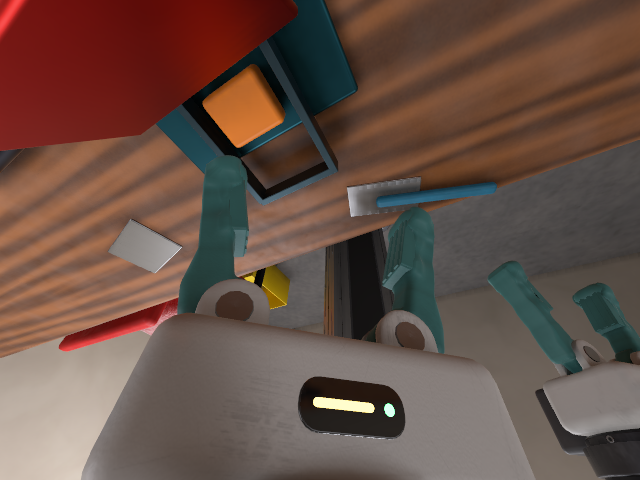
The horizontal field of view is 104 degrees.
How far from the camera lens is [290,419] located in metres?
0.039

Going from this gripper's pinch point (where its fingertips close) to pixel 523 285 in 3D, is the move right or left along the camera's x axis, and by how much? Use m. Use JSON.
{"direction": "right", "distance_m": 0.142}

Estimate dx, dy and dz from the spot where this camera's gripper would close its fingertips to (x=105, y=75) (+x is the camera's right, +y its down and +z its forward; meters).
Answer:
(-0.108, -0.062, 0.001)

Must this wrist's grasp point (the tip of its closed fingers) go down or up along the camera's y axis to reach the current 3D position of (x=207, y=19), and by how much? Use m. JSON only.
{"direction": "up", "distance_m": 0.088}

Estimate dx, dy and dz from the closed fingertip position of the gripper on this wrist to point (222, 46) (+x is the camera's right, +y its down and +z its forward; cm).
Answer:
(-6.1, -9.8, 2.9)

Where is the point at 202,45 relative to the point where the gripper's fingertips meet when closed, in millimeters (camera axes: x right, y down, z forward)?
(-68, -90, 18)

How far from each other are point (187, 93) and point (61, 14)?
0.368 ft

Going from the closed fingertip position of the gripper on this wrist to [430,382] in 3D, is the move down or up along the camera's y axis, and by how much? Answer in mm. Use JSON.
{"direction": "down", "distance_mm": 47}

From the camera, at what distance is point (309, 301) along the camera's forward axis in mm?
2200

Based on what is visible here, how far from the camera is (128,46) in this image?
0.368 ft

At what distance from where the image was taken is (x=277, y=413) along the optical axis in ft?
0.128

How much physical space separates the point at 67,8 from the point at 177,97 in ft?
0.364

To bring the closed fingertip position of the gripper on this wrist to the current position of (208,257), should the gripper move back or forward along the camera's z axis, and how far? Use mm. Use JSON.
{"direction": "back", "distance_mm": 48}

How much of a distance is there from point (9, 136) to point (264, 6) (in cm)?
15.0

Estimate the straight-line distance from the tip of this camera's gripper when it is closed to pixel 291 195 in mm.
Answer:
214

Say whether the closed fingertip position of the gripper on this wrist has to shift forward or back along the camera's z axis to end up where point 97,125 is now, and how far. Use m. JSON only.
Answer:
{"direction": "forward", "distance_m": 0.045}

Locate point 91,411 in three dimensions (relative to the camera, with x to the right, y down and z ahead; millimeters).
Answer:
(-1455, 1092, 1593)

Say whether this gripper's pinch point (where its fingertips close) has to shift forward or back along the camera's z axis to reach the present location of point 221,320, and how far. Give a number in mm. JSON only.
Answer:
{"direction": "back", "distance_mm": 74}

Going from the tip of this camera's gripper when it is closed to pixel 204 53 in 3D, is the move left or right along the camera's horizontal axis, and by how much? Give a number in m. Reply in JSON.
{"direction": "left", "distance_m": 0.071}

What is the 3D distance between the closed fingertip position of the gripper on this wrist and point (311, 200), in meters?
0.214
